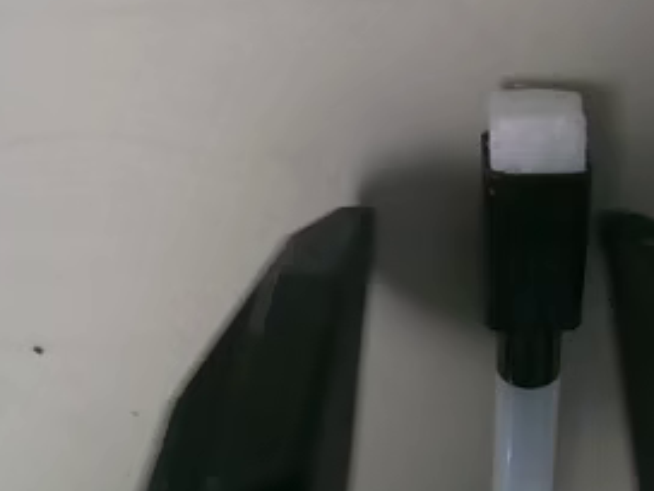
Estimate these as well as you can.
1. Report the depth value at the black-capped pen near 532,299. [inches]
4.7
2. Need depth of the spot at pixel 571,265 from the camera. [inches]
4.6
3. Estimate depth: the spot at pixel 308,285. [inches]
4.1
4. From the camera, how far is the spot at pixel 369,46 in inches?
4.5
